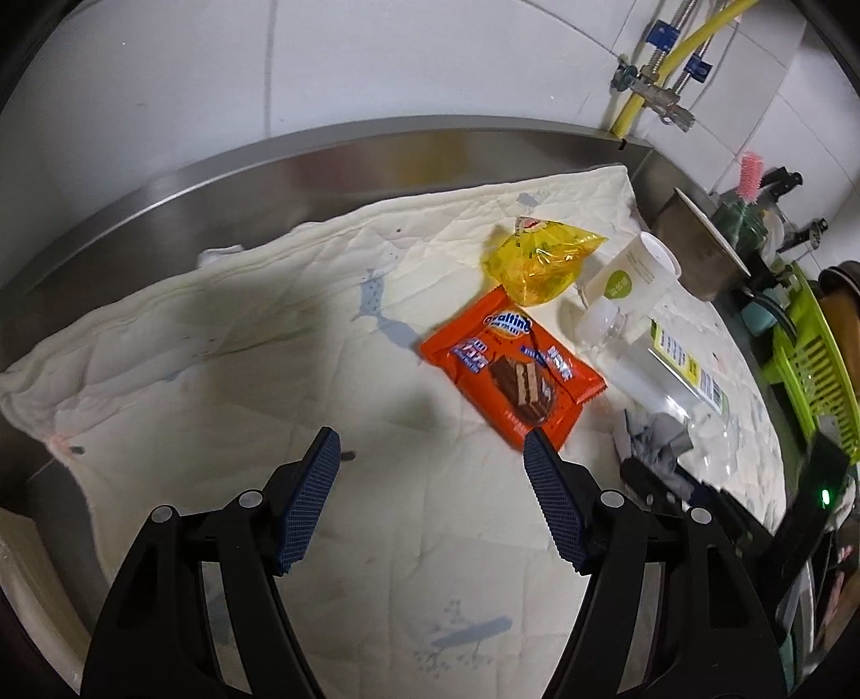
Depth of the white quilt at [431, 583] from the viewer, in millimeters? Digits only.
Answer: 148
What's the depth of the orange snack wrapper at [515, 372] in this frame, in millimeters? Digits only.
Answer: 204
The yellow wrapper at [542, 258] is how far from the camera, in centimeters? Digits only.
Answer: 24.3
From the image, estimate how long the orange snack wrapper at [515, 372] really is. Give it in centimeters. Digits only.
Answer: 10.8
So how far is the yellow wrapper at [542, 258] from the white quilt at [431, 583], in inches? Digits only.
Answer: 9.3
